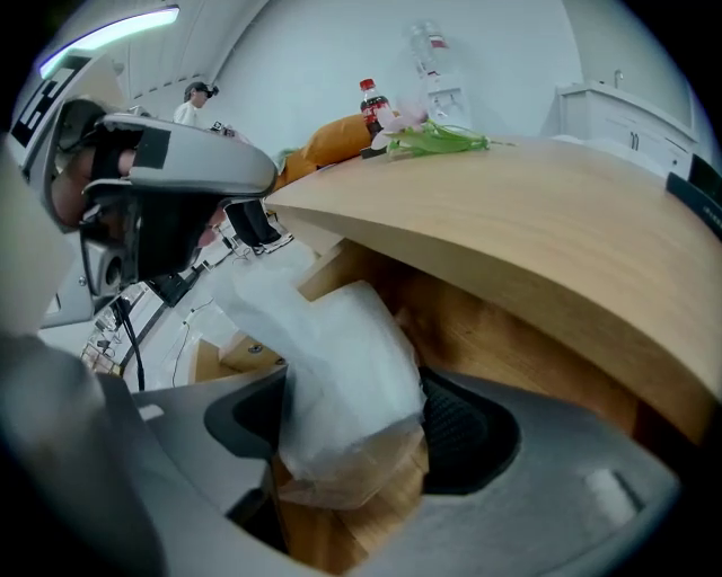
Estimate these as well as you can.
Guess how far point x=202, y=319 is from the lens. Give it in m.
0.957

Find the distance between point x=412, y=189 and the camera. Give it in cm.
7.7

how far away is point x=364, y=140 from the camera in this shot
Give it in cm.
38.3

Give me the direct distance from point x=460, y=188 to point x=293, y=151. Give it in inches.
96.6

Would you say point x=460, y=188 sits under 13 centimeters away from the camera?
Yes

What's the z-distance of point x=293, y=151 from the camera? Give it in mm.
1718

